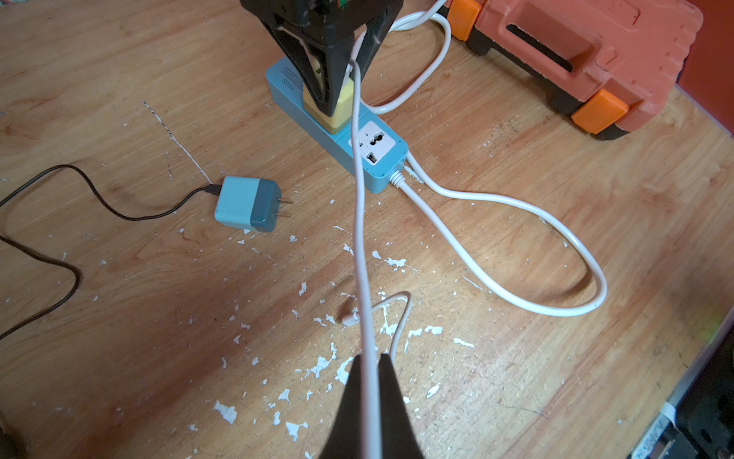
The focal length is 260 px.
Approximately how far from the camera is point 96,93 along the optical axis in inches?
10.55

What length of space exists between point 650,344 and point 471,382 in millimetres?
182

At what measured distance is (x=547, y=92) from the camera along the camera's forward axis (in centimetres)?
32.2

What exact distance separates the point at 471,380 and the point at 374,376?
0.187 meters

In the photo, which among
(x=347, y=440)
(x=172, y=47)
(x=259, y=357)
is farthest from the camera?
(x=172, y=47)

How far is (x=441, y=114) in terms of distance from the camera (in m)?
0.299

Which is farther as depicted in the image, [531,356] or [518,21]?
[518,21]

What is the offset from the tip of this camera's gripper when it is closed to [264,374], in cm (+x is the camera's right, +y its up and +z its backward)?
(-8.7, -6.6, -11.4)

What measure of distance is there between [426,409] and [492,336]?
0.275 feet

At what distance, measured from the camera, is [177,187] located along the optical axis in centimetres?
24.7

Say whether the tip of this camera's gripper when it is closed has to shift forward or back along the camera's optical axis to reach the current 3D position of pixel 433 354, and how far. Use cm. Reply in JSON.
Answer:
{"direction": "forward", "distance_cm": 13.0}

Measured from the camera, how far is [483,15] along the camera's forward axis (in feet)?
0.959

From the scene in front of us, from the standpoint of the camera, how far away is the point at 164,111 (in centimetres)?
26.9

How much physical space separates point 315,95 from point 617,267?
0.330 m

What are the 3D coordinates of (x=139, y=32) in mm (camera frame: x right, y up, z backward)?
(-266, 203, -295)

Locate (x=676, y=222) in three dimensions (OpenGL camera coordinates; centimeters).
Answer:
(33.9, -0.1, -28.5)

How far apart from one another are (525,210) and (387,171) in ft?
0.511

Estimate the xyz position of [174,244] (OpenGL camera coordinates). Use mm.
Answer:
(-178, -19, -232)

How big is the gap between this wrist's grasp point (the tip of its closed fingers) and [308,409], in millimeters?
151

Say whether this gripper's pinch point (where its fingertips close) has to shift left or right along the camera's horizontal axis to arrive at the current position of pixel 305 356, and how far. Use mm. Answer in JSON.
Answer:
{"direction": "left", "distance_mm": 55}

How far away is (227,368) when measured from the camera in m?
0.208

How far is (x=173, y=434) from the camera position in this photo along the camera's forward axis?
193 mm

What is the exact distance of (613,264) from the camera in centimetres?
26.4

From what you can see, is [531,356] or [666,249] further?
[666,249]

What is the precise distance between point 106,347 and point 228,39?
0.315m

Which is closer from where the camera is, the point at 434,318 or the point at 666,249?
the point at 434,318

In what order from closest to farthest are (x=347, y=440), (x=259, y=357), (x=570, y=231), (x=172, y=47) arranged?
(x=347, y=440)
(x=259, y=357)
(x=570, y=231)
(x=172, y=47)
